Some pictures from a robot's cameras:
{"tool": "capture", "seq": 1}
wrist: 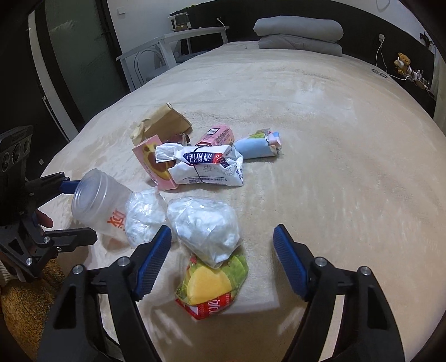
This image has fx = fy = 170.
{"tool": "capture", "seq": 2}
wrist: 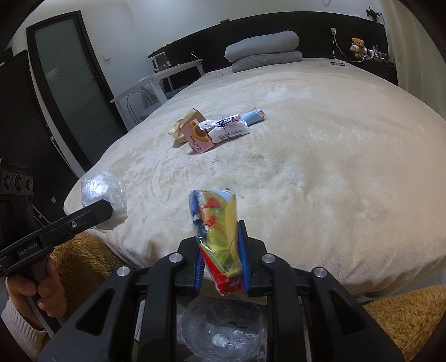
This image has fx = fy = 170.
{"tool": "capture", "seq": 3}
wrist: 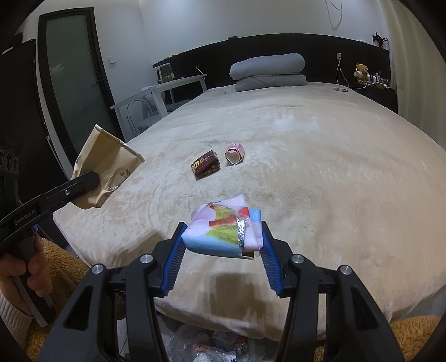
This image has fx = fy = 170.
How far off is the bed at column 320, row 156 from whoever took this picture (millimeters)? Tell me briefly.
306 millimetres, roughly.
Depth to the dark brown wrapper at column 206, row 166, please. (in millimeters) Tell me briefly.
About 327 millimetres from the camera.
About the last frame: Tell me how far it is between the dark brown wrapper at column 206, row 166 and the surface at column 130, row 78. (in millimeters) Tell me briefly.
Straight line: 1907 millimetres.
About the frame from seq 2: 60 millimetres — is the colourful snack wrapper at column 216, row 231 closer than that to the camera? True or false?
false
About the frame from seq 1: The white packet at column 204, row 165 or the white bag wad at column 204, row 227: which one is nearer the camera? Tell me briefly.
It looks like the white bag wad is nearer.
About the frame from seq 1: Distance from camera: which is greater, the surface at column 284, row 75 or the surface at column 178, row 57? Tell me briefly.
It's the surface at column 178, row 57.
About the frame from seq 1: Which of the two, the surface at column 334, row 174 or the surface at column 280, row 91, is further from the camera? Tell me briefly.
I think the surface at column 280, row 91.
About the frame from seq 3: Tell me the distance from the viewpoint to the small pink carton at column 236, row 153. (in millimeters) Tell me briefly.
The depth is 322 millimetres.
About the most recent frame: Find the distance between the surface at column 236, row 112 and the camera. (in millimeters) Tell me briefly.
Estimated at 630 millimetres.
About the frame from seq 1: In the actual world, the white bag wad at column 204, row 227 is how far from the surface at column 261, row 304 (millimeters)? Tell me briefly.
Around 86 millimetres.
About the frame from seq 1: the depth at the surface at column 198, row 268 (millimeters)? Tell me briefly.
Somewhere near 124 millimetres.
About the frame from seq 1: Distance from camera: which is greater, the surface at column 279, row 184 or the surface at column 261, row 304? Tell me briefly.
It would be the surface at column 279, row 184.
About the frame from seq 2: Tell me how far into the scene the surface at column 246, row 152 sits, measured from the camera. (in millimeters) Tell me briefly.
Looks like 276 millimetres.
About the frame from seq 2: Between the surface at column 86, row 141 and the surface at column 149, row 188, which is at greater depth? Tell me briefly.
The surface at column 86, row 141 lies farther out.
